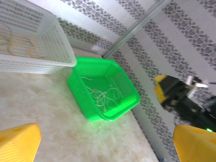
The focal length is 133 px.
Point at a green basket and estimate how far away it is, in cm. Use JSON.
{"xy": [79, 89], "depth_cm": 45.8}
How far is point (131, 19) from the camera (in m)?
0.767
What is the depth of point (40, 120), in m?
0.364
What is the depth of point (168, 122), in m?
0.711
